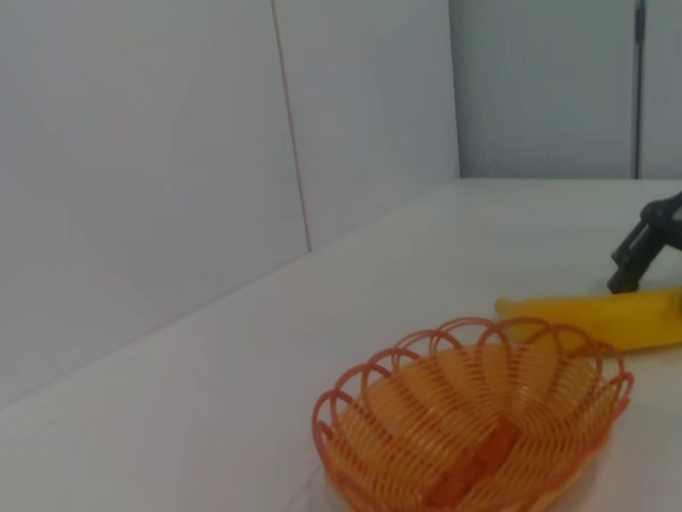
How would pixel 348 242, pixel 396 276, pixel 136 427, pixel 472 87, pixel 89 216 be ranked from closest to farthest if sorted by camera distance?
1. pixel 136 427
2. pixel 89 216
3. pixel 396 276
4. pixel 348 242
5. pixel 472 87

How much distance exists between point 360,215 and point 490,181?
0.923 feet

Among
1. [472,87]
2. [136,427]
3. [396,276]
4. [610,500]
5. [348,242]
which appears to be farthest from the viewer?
[472,87]

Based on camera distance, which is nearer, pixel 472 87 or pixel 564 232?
pixel 564 232

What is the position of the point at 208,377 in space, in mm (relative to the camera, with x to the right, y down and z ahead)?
(-100, 92, 502)

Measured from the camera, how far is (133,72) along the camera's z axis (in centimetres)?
56.4

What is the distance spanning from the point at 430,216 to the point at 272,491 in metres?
0.566

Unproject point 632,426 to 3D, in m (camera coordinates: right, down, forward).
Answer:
(0.163, 0.096, 0.377)

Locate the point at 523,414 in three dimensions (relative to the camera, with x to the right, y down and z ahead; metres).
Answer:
(0.099, 0.087, 0.365)

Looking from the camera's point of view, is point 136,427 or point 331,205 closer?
point 136,427

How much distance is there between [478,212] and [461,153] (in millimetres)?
257

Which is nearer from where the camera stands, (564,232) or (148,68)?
(148,68)

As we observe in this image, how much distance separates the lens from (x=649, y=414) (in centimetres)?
38.7

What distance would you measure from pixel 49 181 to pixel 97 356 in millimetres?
151

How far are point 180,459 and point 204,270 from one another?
0.891 ft

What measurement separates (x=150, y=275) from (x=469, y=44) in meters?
0.654

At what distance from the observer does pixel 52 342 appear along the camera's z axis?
0.527 m

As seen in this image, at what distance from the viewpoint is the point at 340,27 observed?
0.790 m

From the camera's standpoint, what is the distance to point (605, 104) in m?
0.932

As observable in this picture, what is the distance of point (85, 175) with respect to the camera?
0.536 m

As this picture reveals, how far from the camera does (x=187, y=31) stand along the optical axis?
606mm

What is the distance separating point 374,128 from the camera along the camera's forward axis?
0.864 metres

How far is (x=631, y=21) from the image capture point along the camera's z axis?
87.9 centimetres
